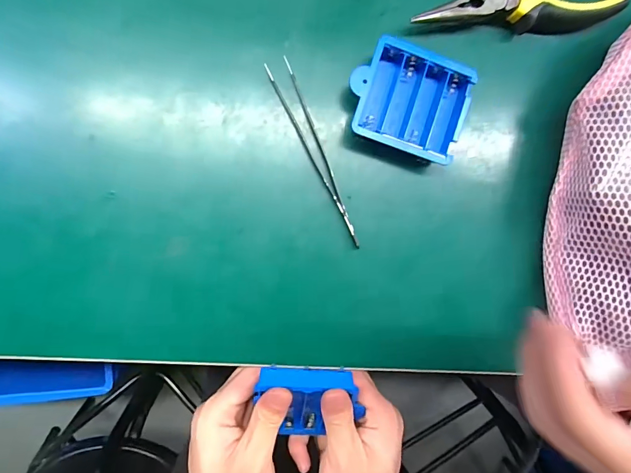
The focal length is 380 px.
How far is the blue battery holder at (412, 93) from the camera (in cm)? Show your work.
Opposite edges: (349, 76), (464, 119)
Real span parallel to the image plane ≈ 8.1 cm
Span in the image = √((464 − 349)² + (119 − 76)²) = 123 px
Depth = focal length × real span / span in the image = 380 × 8.1 / 123 = 25.0 cm
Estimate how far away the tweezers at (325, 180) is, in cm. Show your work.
Opposite edges: (264, 63), (358, 248)
Real span parallel to the image plane ≈ 13.8 cm
Span in the image = √((358 − 264)² + (248 − 63)²) = 208 px
Depth = focal length × real span / span in the image = 380 × 13.8 / 208 = 25.2 cm
